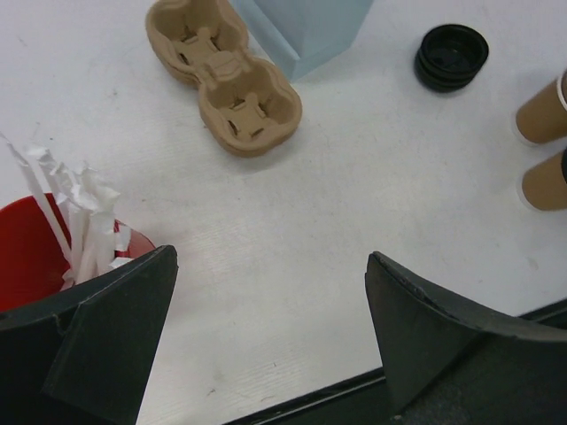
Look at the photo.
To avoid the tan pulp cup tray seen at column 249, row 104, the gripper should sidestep right.
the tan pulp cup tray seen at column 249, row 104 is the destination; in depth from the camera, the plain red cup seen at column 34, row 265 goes farther
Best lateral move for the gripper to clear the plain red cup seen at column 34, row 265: right.
